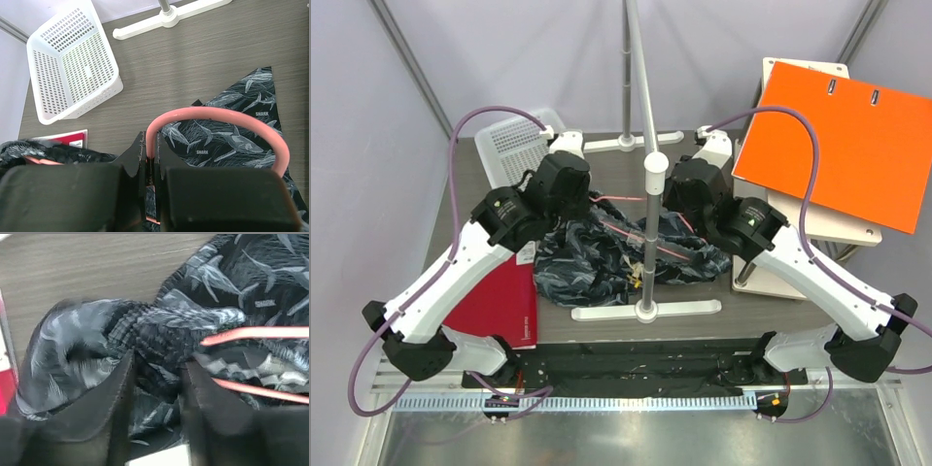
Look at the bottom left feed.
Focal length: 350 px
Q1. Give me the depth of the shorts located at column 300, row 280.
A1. Approx. 455 millimeters

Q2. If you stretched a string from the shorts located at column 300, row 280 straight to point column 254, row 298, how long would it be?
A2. Approx. 72 millimeters

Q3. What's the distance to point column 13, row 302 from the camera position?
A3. Approx. 447 millimeters

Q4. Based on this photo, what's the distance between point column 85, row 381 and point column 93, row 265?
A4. Approx. 312 millimeters

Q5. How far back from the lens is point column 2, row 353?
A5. Approx. 435 millimeters

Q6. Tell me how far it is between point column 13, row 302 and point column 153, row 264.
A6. Approx. 188 millimeters

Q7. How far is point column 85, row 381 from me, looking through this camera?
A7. Approx. 172 millimeters

